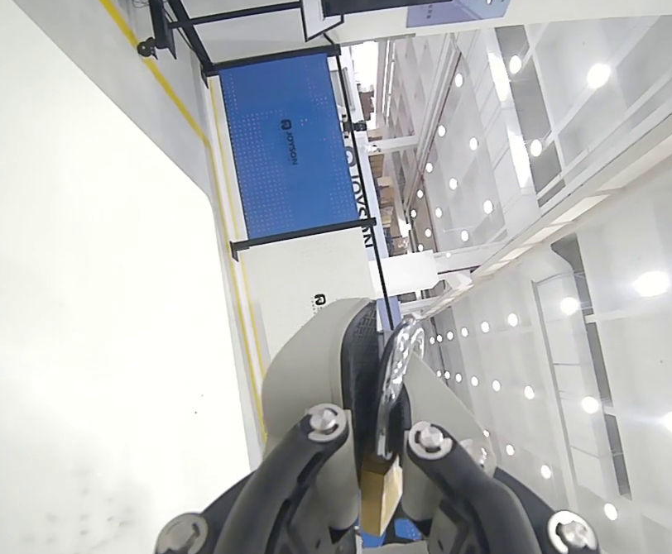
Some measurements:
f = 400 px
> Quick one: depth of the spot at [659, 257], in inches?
232.5 in, roughly.
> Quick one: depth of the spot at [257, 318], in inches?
127.8 in, roughly.
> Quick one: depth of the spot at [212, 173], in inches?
126.0 in, roughly.
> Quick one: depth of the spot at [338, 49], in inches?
133.1 in, roughly.
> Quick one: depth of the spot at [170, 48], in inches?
104.5 in, roughly.
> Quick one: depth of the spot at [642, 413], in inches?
242.9 in, roughly.
